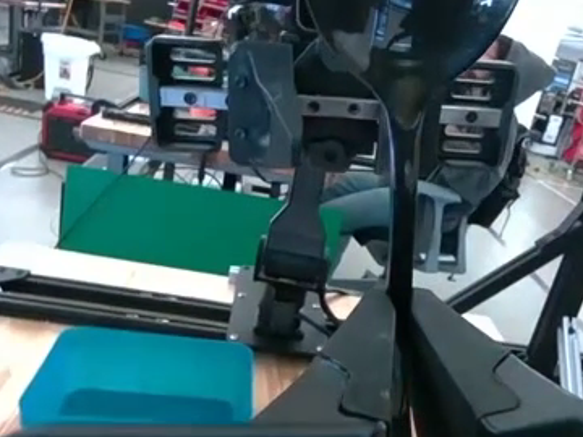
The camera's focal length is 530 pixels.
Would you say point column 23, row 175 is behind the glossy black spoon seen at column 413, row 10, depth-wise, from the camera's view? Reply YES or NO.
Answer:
YES.
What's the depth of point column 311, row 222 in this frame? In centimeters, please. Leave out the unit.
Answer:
61.9
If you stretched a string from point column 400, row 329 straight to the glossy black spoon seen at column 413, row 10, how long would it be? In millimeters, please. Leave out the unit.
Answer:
56
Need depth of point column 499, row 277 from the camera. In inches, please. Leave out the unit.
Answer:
25.3
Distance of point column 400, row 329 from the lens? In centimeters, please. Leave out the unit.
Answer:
8.8
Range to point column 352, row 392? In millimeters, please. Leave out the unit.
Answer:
63
